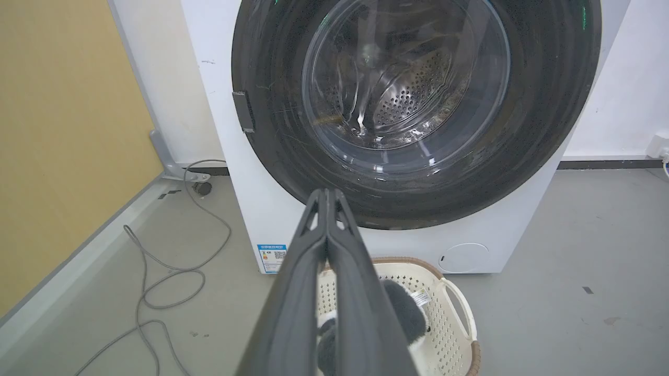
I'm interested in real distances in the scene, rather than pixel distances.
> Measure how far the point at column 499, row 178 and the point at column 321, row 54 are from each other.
Approximately 34.9cm
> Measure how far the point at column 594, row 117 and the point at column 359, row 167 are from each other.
Approximately 104.5cm
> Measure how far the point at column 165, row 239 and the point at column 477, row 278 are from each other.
Approximately 96.5cm
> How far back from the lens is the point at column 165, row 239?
Approximately 85.4cm
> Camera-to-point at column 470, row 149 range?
Approximately 42.1cm
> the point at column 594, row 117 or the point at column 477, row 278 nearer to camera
The point at column 477, row 278
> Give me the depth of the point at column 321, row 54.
Approximately 38.9cm
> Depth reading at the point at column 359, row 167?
Approximately 47.9cm
